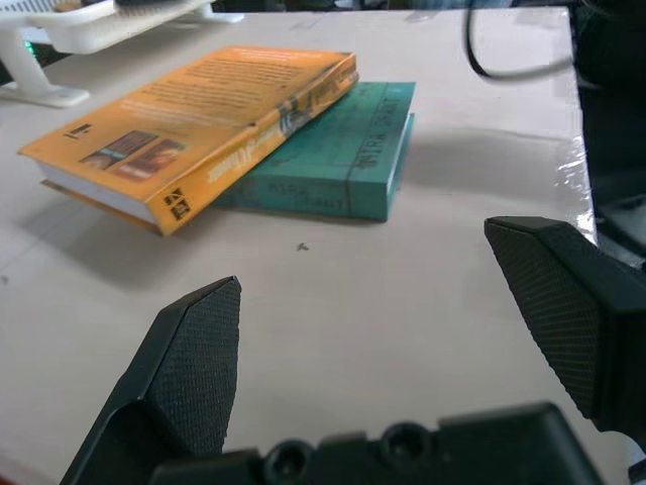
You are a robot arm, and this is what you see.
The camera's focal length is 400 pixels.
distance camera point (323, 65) approx. 334 millimetres
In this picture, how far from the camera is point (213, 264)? approx. 235 millimetres
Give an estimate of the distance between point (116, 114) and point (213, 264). approx. 168 millimetres
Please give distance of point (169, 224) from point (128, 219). approx. 32 millimetres
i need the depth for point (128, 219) approx. 241 millimetres
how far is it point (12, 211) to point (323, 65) approx. 264 millimetres
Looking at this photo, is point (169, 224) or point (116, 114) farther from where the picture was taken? point (116, 114)
